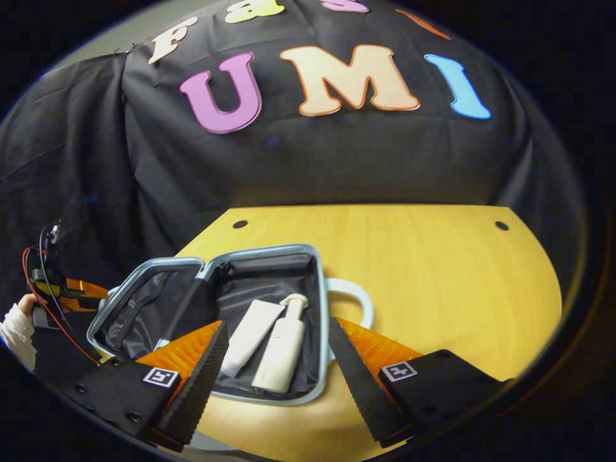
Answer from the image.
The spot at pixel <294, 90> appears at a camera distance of 48.6cm.
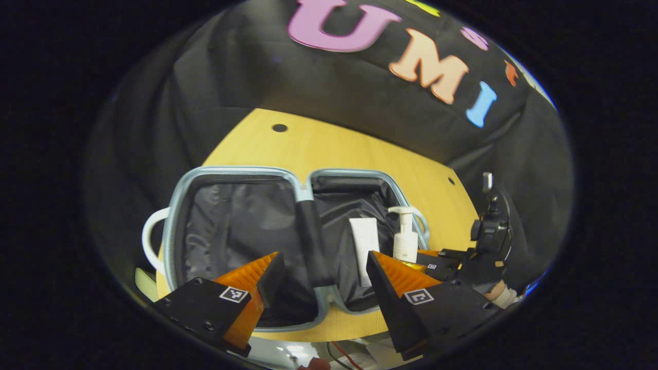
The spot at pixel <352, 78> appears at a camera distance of 44.6cm.
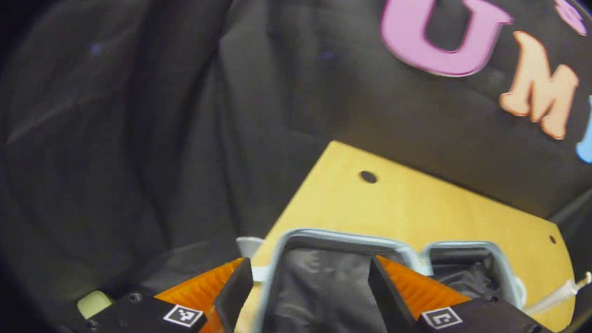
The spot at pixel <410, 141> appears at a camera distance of 59.4cm.
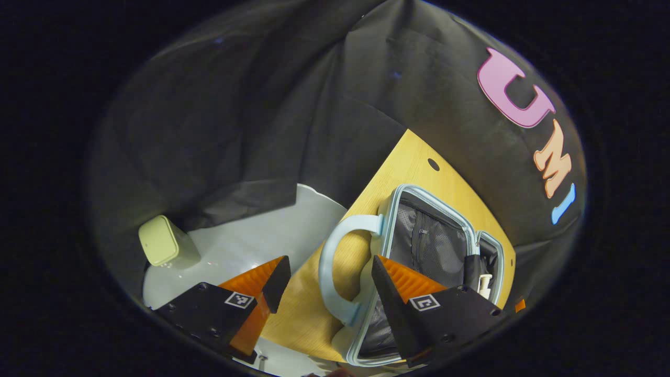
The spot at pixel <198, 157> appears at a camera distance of 40.2cm.
